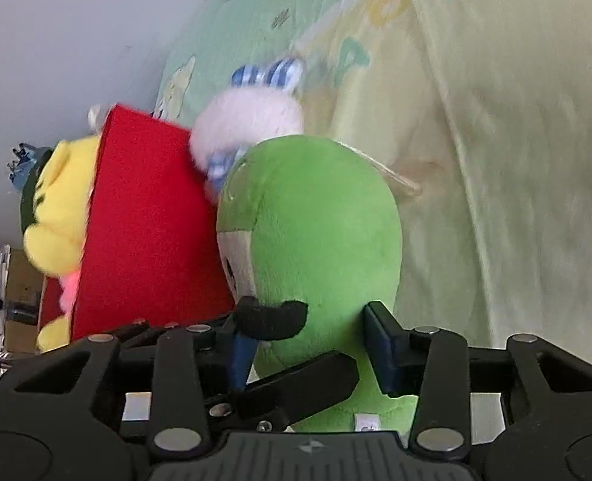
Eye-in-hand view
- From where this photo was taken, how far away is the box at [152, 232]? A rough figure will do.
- 12 inches
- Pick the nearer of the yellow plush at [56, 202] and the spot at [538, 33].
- The spot at [538, 33]
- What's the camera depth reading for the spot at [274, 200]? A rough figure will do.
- 5 inches
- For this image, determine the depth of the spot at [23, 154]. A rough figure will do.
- 43 inches
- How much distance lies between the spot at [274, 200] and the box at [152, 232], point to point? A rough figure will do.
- 8 inches
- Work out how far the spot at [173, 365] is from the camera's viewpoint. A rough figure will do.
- 3 inches
